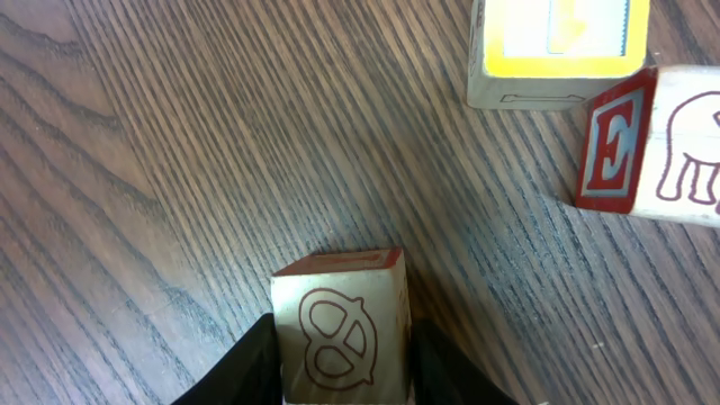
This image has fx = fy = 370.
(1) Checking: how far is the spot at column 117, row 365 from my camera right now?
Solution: 12.8 centimeters
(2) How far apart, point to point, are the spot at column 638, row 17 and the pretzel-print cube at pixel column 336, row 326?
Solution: 8.8 centimeters
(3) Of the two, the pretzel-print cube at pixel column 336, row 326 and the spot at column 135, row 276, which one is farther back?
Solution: The spot at column 135, row 276
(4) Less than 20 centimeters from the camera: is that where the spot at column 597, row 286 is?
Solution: Yes
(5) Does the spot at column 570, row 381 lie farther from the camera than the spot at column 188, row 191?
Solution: No
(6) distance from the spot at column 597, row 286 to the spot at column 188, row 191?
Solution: 12.6 centimeters
